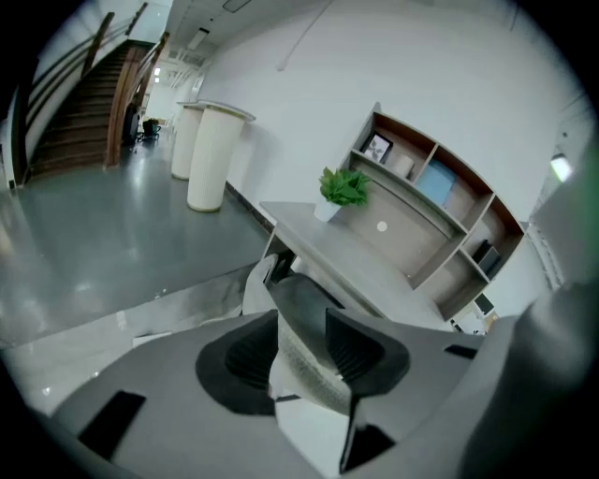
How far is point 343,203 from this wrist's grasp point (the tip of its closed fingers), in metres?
0.53

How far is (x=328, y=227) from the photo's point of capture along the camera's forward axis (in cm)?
59.6

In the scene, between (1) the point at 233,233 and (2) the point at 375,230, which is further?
(1) the point at 233,233

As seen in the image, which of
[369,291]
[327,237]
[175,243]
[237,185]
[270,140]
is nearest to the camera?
[369,291]

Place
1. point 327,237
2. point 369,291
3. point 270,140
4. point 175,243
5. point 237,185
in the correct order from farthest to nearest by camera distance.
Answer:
point 237,185 > point 270,140 > point 175,243 > point 327,237 > point 369,291

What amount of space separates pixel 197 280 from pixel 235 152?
4.301 feet

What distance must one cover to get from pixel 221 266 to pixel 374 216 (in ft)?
2.82

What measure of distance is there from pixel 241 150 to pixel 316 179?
0.94 m

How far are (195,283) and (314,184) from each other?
33.63 inches

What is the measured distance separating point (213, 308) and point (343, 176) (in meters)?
1.00

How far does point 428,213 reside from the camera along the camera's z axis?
0.52m

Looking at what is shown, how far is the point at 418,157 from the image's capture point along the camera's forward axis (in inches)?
19.44

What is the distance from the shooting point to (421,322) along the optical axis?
35.9 centimetres

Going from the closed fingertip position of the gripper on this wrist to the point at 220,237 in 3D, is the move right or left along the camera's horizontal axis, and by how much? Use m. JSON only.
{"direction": "left", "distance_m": 0.530}

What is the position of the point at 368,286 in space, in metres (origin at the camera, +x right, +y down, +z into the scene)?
(0.204, 0.136, 0.383)

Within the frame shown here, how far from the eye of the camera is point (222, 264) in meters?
0.71

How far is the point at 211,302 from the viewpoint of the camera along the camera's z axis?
2.304 ft

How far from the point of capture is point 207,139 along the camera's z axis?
0.69 meters

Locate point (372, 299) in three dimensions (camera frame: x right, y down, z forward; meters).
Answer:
(0.195, 0.159, 0.339)

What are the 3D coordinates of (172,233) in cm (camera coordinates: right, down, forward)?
(-76.5, -4.6, 68.2)

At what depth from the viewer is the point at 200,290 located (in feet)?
1.94

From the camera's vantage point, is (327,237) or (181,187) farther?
(181,187)

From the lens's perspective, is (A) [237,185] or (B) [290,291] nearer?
(B) [290,291]

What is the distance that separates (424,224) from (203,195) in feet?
4.52

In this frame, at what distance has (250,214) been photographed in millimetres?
1239

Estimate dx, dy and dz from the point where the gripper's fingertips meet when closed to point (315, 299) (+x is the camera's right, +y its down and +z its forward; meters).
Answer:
(0.065, 0.211, 0.491)

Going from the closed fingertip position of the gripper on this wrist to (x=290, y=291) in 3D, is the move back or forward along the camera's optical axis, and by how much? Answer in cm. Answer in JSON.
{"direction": "forward", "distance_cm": 47.1}
